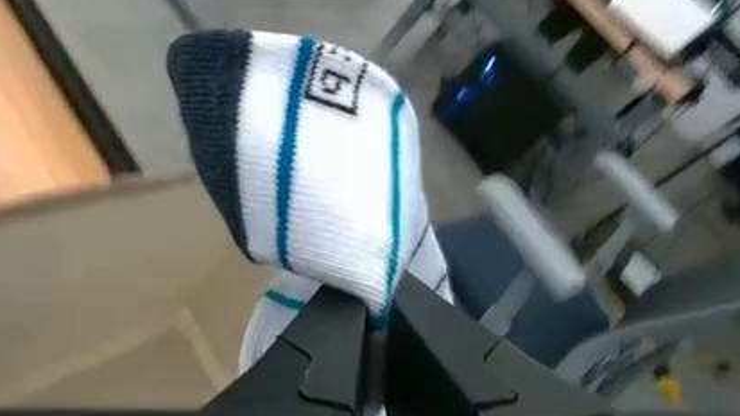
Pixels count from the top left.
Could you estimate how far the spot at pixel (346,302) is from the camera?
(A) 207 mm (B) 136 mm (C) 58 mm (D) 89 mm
(D)
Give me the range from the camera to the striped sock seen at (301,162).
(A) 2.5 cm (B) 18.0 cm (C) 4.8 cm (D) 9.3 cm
(D)
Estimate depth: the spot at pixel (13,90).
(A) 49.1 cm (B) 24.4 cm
(A)
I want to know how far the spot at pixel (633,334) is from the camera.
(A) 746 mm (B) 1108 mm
(B)
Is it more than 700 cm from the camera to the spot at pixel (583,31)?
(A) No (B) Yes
(A)
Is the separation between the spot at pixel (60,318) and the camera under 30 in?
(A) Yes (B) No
(A)
